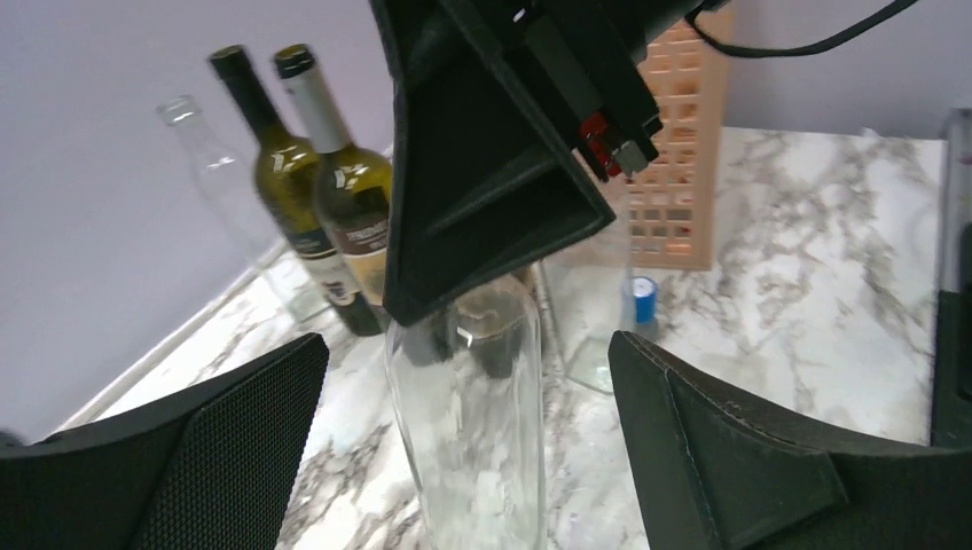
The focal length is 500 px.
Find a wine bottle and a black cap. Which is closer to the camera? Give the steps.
Wine bottle: at (288, 163), depth ≈ 40.9 cm
Black cap: at (295, 62), depth ≈ 31.8 cm
Compare the depths: 31.8 < 40.9
Closer: black cap
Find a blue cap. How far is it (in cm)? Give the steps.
Pixel: (649, 297)
Edge pixels: (643, 277), (648, 321)
Apparent size = √((648 - 643)² + (321 - 277)²) = 44 px
True size ≈ 3.8 cm
Distance from the camera = focal length · true size / apparent size = 500 · 3.8 / 44 = 43.2 cm
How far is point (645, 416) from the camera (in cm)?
11.9
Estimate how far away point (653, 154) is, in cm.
12.6
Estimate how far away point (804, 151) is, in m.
0.589
